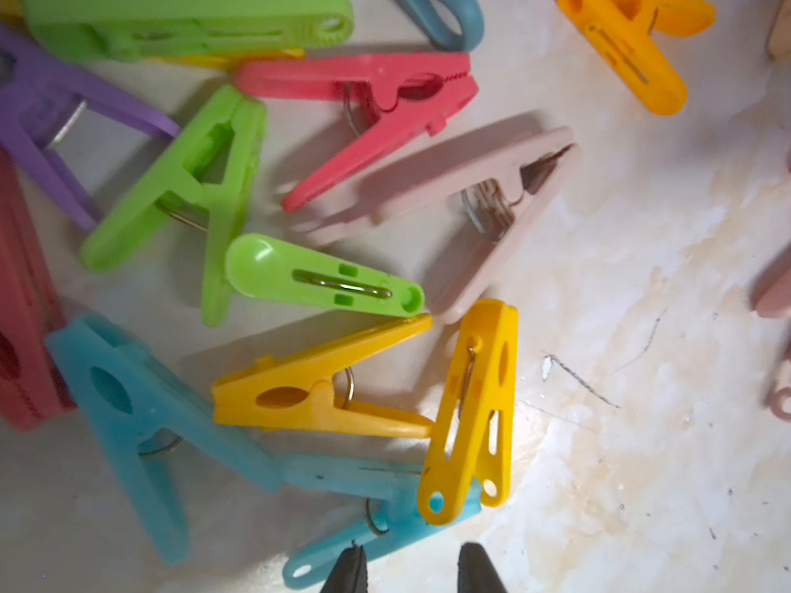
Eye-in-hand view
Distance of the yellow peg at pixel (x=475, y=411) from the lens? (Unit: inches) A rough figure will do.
approximately 4 inches
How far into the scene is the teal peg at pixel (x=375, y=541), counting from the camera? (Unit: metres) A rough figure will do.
approximately 0.11 metres
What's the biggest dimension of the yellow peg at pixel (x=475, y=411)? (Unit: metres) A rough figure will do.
approximately 0.05 metres
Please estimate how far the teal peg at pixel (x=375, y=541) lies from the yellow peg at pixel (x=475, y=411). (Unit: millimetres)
approximately 45 millimetres
